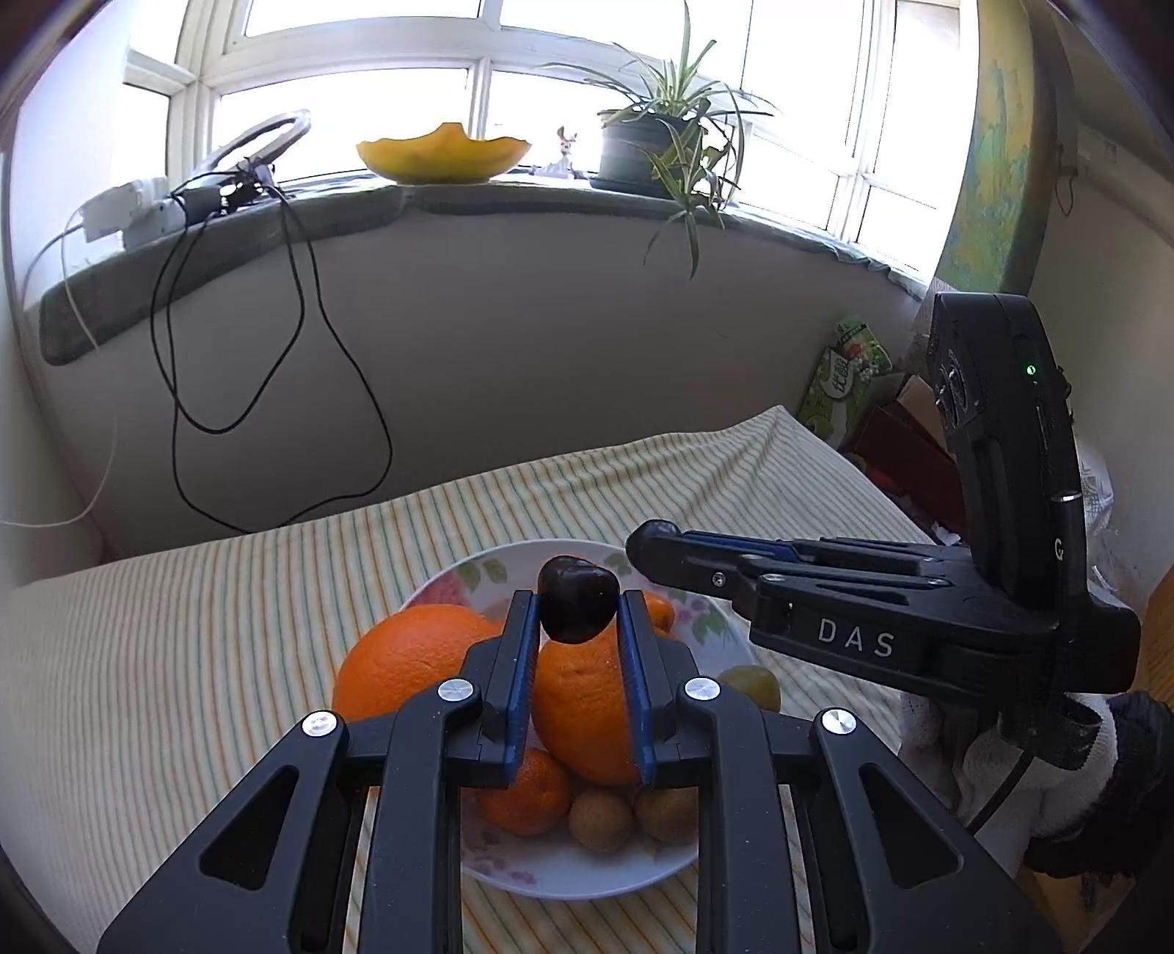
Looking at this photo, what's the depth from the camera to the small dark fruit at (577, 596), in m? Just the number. 0.115
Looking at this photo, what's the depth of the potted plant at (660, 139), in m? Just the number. 0.368
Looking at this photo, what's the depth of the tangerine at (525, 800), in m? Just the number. 0.134
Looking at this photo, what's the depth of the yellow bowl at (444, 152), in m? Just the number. 0.311
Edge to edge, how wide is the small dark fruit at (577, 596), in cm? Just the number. 2.1
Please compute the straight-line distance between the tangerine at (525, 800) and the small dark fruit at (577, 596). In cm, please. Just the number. 8.9
